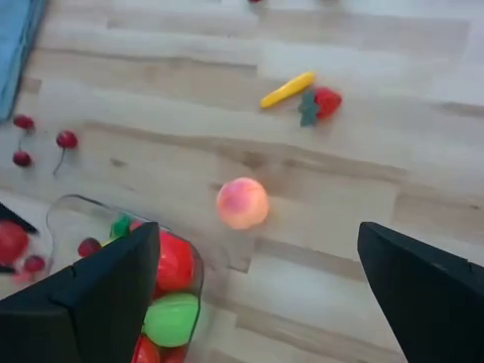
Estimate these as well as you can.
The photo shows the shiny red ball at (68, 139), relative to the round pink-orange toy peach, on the left.
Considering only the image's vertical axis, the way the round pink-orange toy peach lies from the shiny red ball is down.
